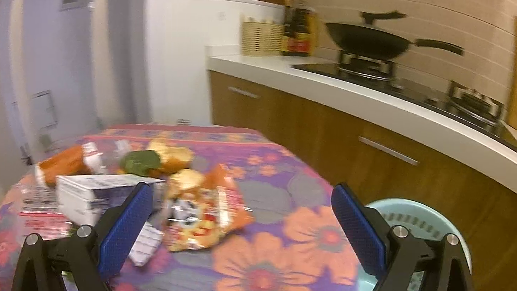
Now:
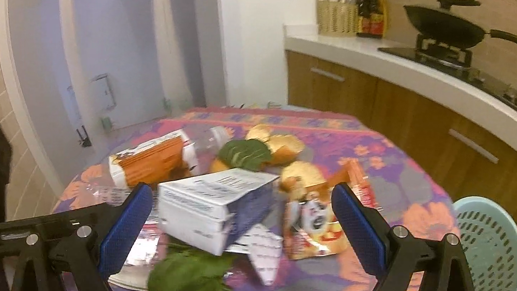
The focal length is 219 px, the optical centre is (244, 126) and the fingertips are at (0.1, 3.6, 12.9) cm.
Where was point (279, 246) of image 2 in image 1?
[157, 238]
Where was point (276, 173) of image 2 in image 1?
[164, 178]
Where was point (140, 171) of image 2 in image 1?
[52, 172]
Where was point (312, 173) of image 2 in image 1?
[195, 179]
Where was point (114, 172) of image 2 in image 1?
[37, 175]
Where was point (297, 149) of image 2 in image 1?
[185, 158]
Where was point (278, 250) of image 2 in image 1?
[156, 241]
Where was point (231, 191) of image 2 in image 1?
[105, 184]
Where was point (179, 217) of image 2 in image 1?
[67, 200]
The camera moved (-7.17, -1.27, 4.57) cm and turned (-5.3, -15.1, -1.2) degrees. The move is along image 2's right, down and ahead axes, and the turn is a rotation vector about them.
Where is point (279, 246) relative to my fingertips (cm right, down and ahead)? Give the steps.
In image 1: (157, 238)
Lens distortion: too large to triangulate
Depth by eye ≈ 18.5 cm
Right of the camera ≈ 3.3 cm
Down from the camera ≈ 11.5 cm
From the fingertips = (right, down, depth) - fingertips = (3.3, 11.5, 18.5) - (0.1, 3.6, 12.9) = (3.2, 7.9, 5.6) cm
Is that point where the fingertips would close? no
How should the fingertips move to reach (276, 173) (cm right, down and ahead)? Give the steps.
In image 1: (164, 178)
Lens distortion: too large to triangulate
Depth by eye ≈ 28.7 cm
Right of the camera ≈ 4.3 cm
Down from the camera ≈ 6.3 cm
From the fingertips = (right, down, depth) - fingertips = (4.3, 6.3, 28.7) - (0.1, 3.6, 12.9) = (4.2, 2.7, 15.8) cm
Is that point where the fingertips would close? no
